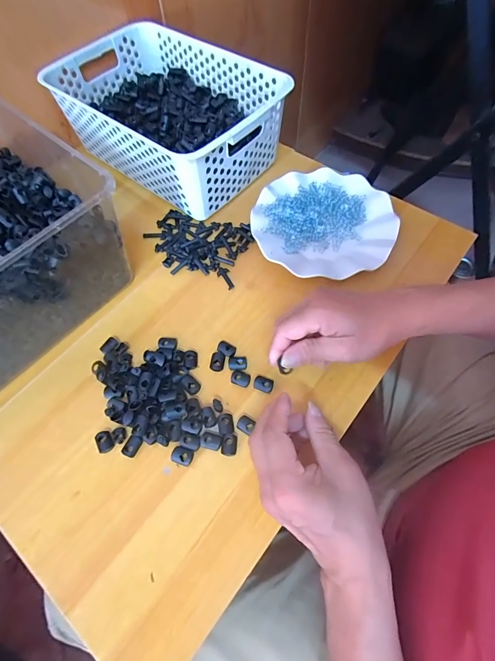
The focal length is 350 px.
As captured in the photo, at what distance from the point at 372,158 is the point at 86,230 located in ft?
4.240

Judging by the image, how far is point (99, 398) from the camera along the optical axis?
36.9 cm

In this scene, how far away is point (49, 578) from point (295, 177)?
533 millimetres

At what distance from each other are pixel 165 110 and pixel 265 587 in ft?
2.066

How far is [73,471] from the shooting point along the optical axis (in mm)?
341

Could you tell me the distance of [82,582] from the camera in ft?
0.973

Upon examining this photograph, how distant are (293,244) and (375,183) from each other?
96.8 cm

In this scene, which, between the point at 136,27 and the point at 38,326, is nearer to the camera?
the point at 38,326

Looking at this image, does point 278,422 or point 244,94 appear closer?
point 278,422

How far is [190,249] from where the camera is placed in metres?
0.458

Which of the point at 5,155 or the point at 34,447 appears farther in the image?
the point at 5,155

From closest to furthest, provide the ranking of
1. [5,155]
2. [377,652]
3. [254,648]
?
1. [377,652]
2. [254,648]
3. [5,155]

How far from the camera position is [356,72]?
1.279 metres

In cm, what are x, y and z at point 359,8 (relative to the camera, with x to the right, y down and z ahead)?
(33.6, -96.2, 103.3)

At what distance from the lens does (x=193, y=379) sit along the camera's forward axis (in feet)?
1.227

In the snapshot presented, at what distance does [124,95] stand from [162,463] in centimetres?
55.8

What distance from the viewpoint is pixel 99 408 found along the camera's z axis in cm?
36.4

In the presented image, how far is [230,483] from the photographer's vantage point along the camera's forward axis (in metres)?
0.330

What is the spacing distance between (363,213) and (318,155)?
1.025 meters

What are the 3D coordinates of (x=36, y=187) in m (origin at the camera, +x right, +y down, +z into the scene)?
(-0.252, -0.171, 0.412)

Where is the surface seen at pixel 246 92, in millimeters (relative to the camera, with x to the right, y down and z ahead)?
(-2, -343, 499)

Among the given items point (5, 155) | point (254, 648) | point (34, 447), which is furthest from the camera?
point (5, 155)

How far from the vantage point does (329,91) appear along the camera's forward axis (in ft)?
4.483
